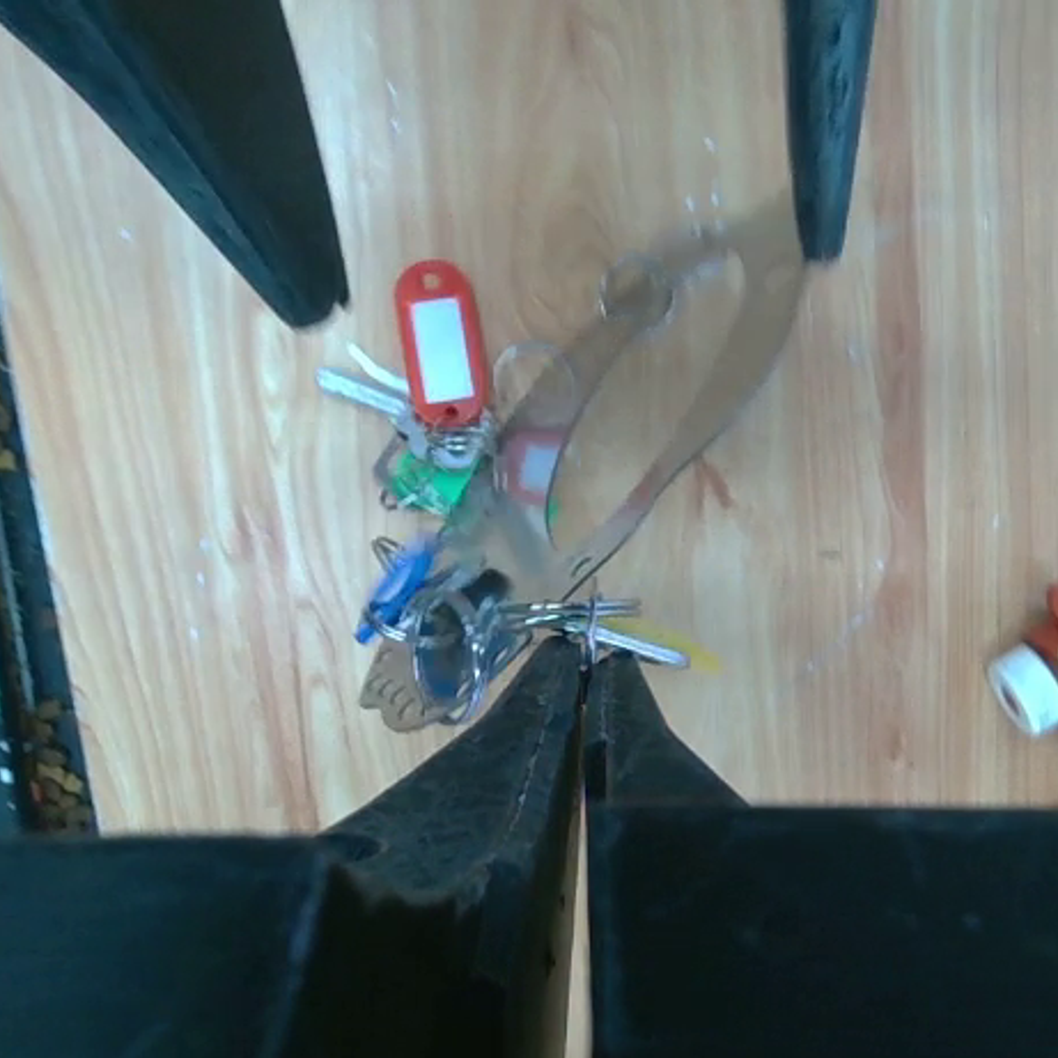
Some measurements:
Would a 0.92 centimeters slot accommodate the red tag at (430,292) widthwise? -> no
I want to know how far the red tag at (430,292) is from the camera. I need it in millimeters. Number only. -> 284
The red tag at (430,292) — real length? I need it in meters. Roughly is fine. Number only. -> 0.05
